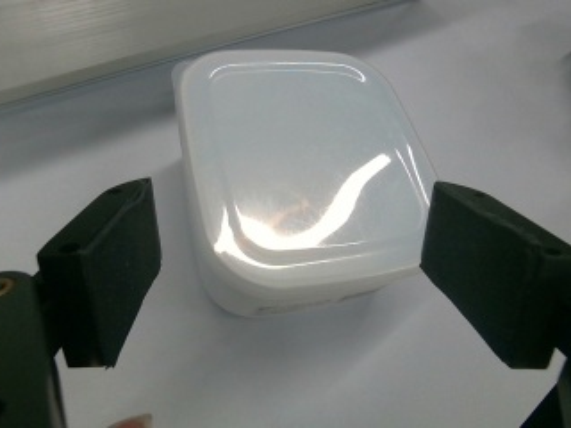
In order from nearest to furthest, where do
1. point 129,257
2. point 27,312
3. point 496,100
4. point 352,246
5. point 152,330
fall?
1. point 27,312
2. point 129,257
3. point 352,246
4. point 152,330
5. point 496,100

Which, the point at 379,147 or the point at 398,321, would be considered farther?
the point at 398,321

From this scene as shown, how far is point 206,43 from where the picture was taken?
267mm

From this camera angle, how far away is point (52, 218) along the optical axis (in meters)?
0.191

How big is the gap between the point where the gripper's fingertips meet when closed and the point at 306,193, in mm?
54

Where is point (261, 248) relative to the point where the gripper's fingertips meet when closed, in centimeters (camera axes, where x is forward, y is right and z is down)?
(3.6, -0.8, 1.7)

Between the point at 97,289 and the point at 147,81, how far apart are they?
0.211m

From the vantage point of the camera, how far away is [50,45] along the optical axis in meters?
0.227

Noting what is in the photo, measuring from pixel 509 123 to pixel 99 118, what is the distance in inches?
12.27

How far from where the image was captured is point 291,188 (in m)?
0.160

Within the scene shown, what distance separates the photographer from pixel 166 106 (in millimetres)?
243

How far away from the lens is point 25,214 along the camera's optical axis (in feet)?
0.619

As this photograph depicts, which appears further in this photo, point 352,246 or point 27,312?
point 352,246

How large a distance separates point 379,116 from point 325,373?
130mm

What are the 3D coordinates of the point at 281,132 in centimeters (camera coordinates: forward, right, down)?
(17.3, -0.2, -3.6)

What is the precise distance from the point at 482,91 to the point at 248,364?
297 millimetres

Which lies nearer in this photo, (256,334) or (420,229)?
(420,229)

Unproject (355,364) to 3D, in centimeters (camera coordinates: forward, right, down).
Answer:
(19.7, 3.5, 7.6)

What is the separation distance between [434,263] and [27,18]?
0.274 meters

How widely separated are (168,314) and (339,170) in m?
0.106

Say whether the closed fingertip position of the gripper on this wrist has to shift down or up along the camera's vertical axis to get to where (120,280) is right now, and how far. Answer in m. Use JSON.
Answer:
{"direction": "down", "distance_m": 0.019}

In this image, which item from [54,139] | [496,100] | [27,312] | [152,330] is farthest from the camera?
[496,100]

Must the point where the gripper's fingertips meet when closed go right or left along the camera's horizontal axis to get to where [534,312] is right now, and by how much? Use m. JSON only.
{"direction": "right", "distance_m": 0.050}

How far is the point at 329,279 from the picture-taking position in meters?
0.146

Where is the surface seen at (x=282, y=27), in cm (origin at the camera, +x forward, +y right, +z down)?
(30.1, -0.2, -14.5)

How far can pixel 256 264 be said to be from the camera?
142 mm

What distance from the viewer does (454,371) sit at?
0.210 metres
